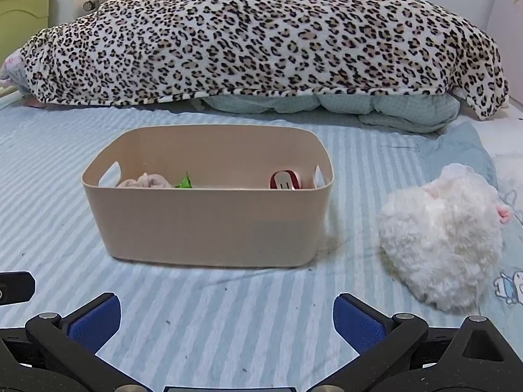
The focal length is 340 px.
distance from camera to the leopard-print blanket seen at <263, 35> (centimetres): 71
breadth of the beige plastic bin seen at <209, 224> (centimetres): 27
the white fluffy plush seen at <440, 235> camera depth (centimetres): 32
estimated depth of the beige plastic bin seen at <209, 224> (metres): 0.36
